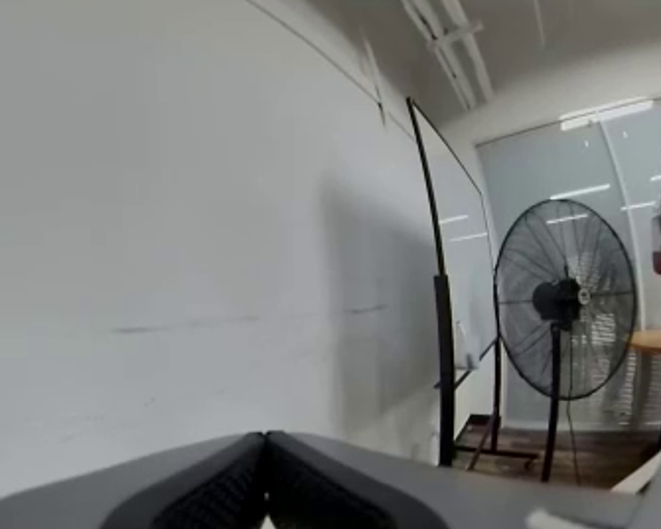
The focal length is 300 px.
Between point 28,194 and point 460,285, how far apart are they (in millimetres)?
1119

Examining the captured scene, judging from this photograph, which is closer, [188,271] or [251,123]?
[188,271]

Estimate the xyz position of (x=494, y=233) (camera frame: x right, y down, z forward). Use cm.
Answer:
(139.3, -26.9, 250.3)

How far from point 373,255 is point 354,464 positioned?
111.0cm

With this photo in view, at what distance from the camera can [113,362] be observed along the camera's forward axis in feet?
1.239

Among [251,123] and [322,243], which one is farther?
[322,243]

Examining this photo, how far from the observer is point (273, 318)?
0.693m

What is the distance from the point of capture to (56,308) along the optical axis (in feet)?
1.044

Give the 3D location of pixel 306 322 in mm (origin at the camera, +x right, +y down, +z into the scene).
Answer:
(-61, 157, 792)

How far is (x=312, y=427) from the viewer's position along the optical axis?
29.46 inches

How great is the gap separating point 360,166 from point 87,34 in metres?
1.015

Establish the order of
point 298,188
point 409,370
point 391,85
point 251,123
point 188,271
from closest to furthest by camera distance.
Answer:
point 188,271
point 251,123
point 298,188
point 409,370
point 391,85

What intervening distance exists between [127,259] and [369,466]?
50.7 cm

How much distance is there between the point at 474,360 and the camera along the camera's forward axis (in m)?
0.805

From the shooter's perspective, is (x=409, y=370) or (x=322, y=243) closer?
(x=322, y=243)

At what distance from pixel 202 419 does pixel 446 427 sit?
64.6 centimetres

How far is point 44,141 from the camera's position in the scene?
329 millimetres

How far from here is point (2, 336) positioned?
0.245 metres

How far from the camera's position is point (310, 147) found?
3.127 feet

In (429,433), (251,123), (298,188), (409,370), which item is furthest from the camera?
(429,433)

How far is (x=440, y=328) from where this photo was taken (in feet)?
2.631

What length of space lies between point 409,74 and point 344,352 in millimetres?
2669

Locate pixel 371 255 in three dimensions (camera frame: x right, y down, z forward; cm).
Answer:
(15.8, -3.4, 116.0)
